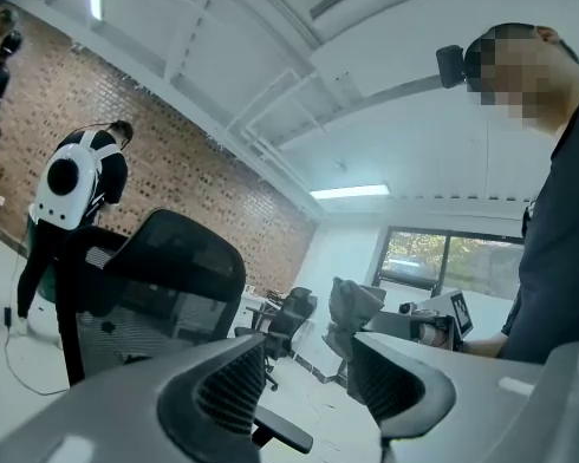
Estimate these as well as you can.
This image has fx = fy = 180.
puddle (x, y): no puddle visible
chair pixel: (157,275)
